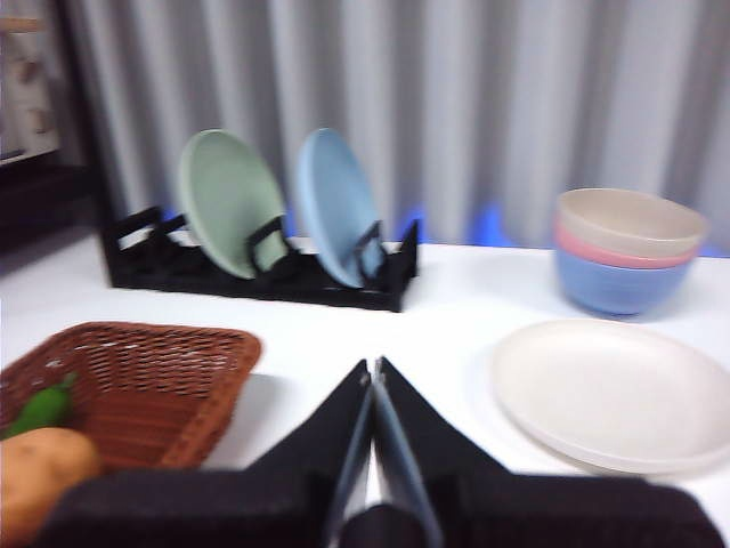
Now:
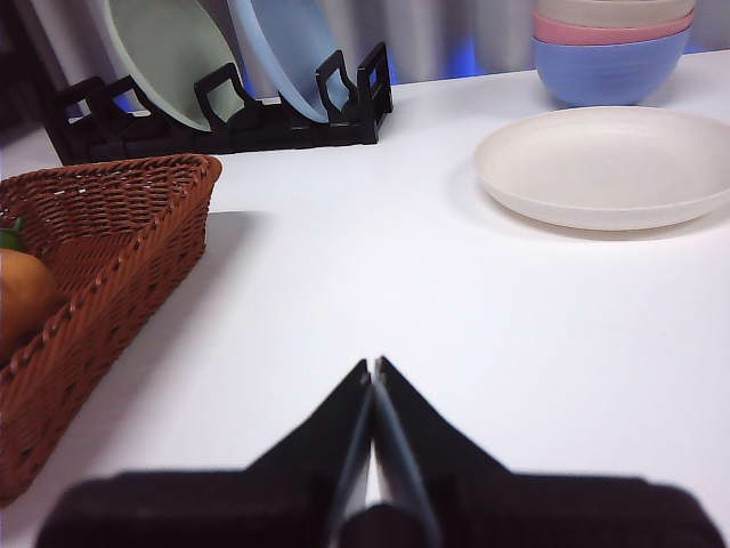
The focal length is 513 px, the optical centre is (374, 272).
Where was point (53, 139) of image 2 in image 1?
[105, 264]
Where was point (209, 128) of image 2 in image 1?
[250, 275]
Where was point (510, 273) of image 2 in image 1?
hidden
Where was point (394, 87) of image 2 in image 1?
[421, 247]
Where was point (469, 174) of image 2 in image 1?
[485, 367]
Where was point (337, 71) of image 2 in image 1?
[372, 240]
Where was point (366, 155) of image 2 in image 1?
[390, 326]
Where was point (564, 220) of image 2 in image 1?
[570, 455]
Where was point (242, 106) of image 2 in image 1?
[283, 254]
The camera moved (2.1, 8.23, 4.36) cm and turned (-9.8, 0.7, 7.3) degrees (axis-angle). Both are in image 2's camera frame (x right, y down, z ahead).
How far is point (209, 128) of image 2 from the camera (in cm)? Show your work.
In image 1: (250, 275)
Lens distortion: small
Without the rotation = (250, 275) rotated by (9.8, -0.7, -7.3) degrees = (238, 203)
Disparity in y = 203 − 128 = 75 px
Pixels from centre = 203 − 272 = -69 px
Depth = (focal length × move down − pixels from centre × move ahead) / disparity = (513 × 8.23 − (-69) × 4.36) / 75 = (4221.99 − (-300.84)) / 75 = 4522.83 / 75 = 60.3 cm
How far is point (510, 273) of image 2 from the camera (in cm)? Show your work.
In image 1: hidden, so can't triangulate
Depth ≈ 33.5 cm
